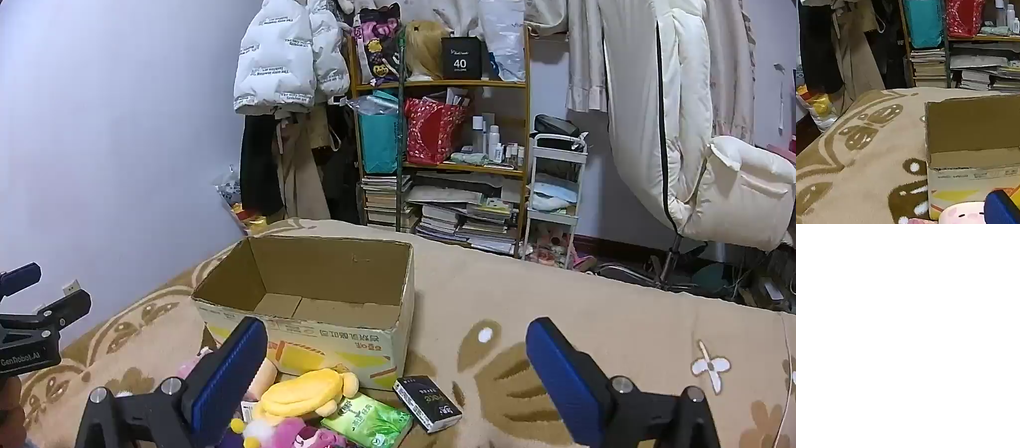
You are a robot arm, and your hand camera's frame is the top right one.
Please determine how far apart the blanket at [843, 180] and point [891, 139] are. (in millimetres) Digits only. 138
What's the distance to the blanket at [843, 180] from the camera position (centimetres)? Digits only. 42
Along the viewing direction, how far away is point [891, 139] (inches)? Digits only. 20
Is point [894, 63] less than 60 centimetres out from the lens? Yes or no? No.
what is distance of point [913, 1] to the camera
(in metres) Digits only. 1.07
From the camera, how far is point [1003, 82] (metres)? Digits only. 1.24
